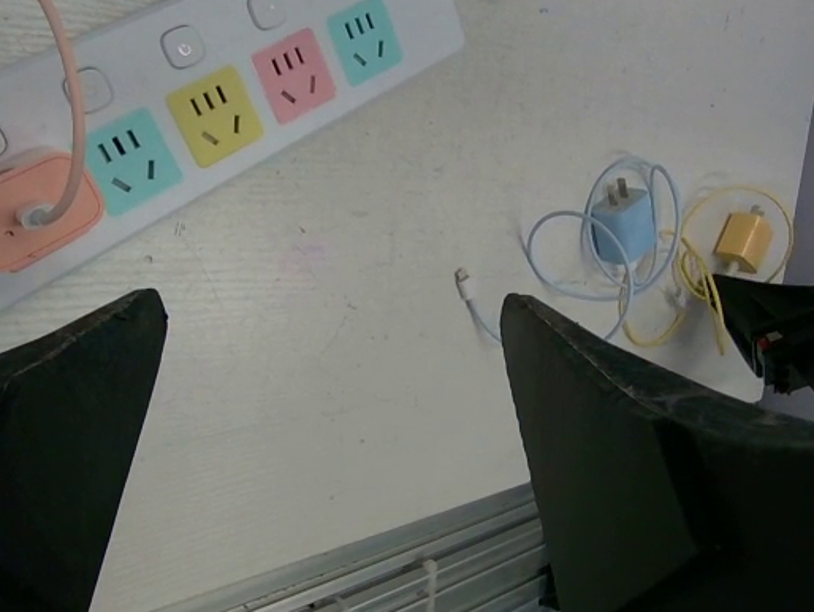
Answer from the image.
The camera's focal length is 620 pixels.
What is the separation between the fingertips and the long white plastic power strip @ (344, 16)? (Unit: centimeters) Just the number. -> 18.4
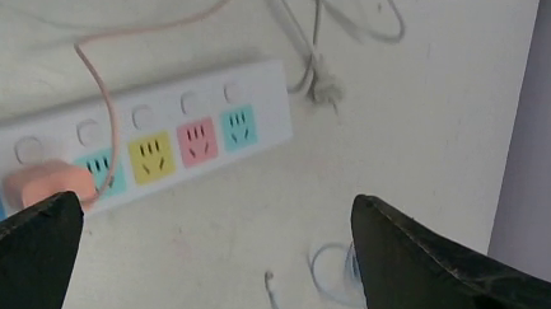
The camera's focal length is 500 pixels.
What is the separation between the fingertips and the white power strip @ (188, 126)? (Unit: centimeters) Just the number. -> 24.6
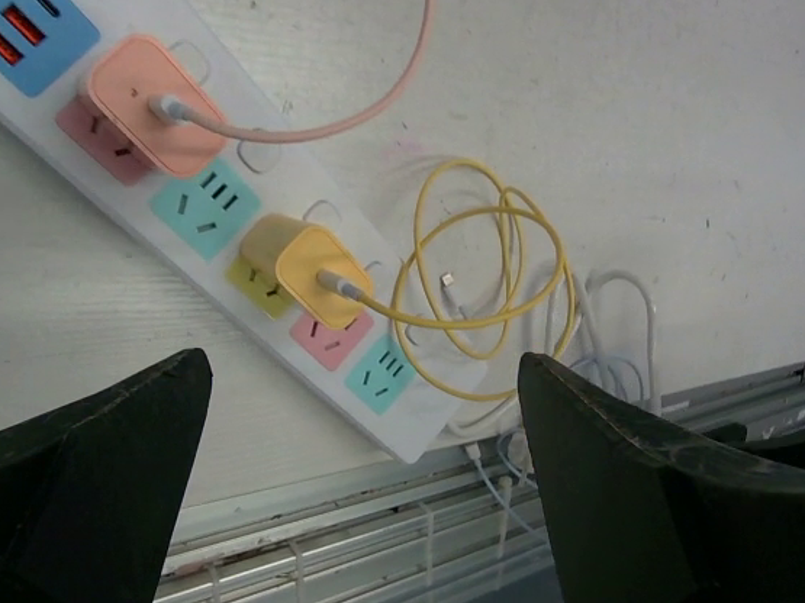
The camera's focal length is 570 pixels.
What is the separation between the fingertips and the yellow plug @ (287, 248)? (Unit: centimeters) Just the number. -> 7.5
